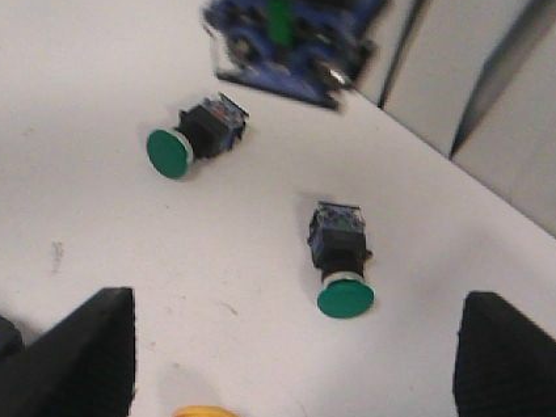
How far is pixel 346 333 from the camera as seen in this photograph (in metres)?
0.450

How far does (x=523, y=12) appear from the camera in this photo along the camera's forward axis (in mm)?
445

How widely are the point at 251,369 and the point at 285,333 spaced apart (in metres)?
0.035

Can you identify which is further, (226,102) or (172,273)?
(226,102)

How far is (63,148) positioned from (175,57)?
0.474 ft

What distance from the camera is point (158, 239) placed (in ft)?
1.499

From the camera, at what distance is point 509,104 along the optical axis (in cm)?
49.3

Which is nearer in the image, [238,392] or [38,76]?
[238,392]

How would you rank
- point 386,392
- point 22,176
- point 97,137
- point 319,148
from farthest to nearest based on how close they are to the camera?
point 319,148 > point 97,137 > point 22,176 > point 386,392

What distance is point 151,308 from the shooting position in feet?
1.394

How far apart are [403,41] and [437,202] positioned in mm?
140

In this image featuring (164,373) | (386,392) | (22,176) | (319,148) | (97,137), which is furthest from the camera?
(319,148)

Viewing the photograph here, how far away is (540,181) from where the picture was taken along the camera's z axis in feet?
1.710

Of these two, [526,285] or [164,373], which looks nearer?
[164,373]

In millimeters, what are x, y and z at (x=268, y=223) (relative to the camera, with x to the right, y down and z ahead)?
(-7, 11, 489)

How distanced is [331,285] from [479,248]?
15.9 centimetres

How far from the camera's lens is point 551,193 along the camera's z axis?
52.2 centimetres

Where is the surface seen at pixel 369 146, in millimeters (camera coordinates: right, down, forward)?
(81, -55, 565)

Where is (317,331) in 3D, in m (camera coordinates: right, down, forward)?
(0.027, 0.084, 0.445)

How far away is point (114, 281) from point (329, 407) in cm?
16.1

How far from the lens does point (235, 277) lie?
454 mm

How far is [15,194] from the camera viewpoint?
45.2cm

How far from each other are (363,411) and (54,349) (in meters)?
0.358
